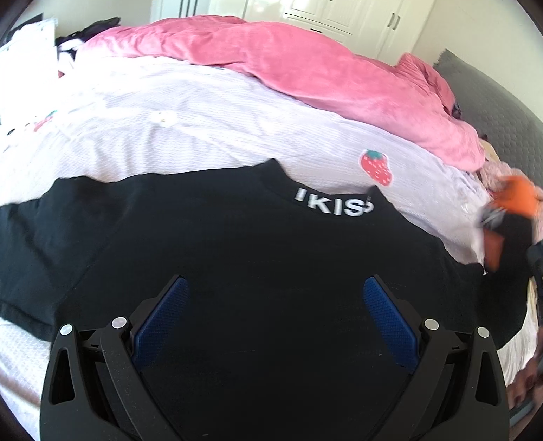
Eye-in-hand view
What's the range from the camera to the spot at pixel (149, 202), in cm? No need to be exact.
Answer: approximately 17 cm
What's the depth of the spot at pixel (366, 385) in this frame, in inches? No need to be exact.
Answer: approximately 5 in
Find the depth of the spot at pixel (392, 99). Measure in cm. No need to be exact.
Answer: approximately 32 cm
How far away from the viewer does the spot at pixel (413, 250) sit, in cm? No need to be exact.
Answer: approximately 21 cm
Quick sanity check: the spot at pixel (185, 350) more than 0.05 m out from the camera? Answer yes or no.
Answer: yes
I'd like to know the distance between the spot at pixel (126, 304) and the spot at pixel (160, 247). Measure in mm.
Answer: approximately 50 mm
